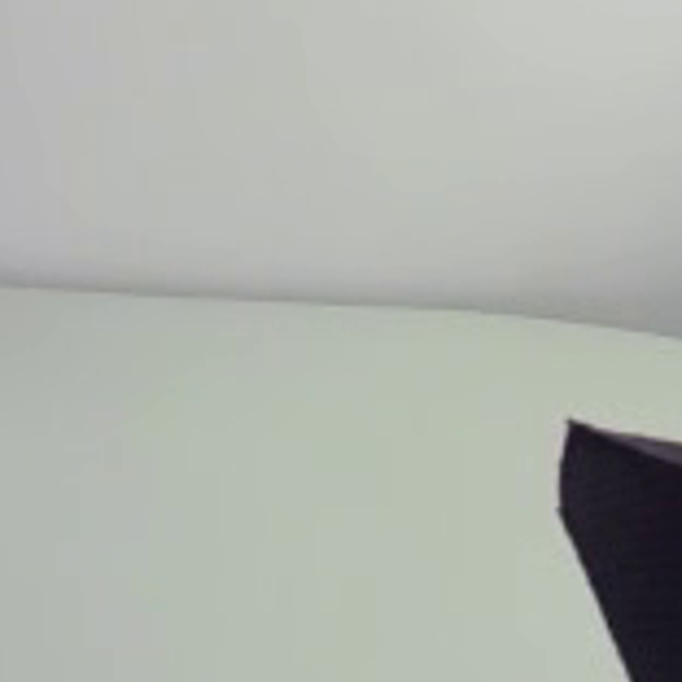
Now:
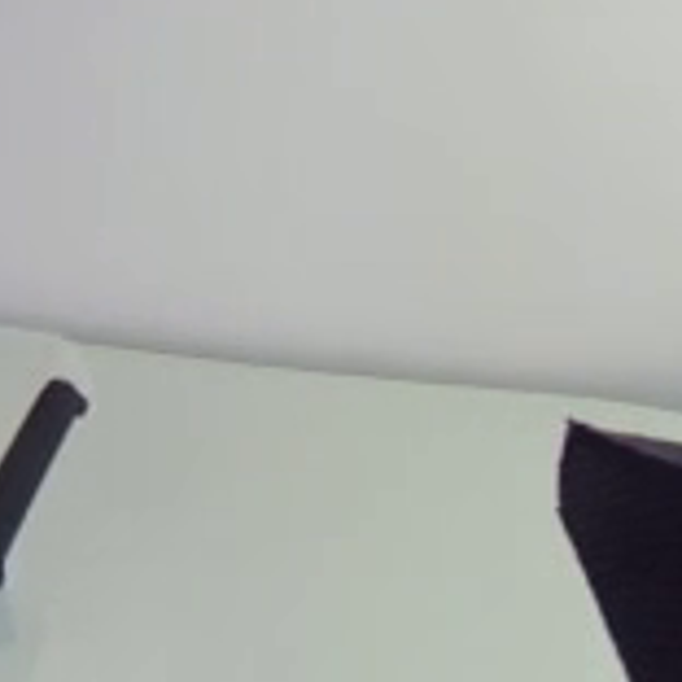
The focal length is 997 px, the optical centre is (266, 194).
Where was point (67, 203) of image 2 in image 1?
out of view
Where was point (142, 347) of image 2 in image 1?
[11, 278]
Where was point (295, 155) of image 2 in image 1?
[149, 69]
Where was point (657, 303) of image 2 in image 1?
[503, 204]
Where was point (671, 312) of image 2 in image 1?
[517, 213]
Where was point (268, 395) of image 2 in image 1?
[131, 304]
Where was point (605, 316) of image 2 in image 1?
[453, 220]
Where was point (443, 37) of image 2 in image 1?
out of view
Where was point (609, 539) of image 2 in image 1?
on the gripper
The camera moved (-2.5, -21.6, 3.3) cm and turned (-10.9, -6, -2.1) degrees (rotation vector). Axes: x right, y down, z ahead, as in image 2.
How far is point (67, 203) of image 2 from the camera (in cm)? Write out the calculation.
In image 1: out of view, so can't triangulate
Depth by eye ≈ 75.1 cm
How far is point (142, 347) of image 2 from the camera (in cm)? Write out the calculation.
In image 1: (11, 278)
Lens distortion: small
With the camera's turn undone = (11, 278) rotated by (10.9, 6, 2.1) degrees = (120, 80)
Shift in y = 80 - 347 = -267 px
Pixels from centre = 80 - 194 = -114 px
Depth = (focal length * move down - pixels from centre * move ahead) / shift = (997 * (-21.6) - (-114) * 3.3) / (-267) = (-21535.2 - (-376.2)) / (-267) = -21159 / (-267) = 79.2 cm
